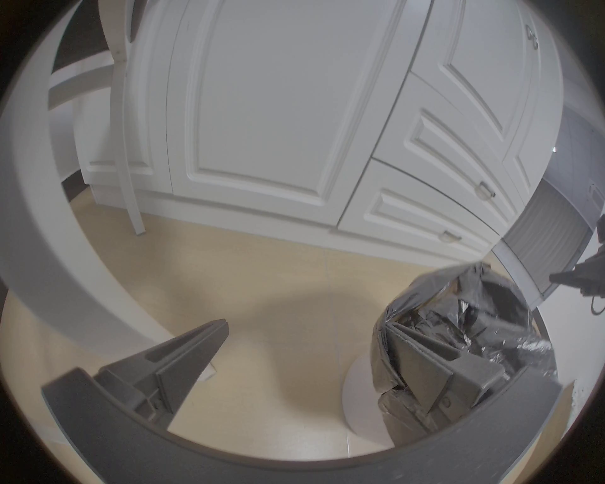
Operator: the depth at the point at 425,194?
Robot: Approximately 332 millimetres.
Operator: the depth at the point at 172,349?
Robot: Approximately 49 millimetres.
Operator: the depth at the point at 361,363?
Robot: Approximately 245 millimetres.
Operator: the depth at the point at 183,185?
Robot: Approximately 303 millimetres.
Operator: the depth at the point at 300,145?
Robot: Approximately 268 millimetres.
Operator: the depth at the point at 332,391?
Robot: Approximately 205 millimetres.
